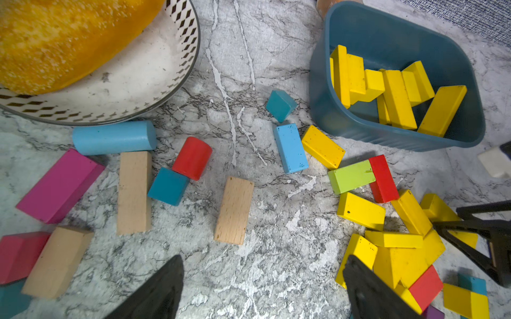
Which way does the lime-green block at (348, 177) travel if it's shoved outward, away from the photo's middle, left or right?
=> Right.
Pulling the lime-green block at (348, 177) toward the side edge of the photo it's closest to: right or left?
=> Right.
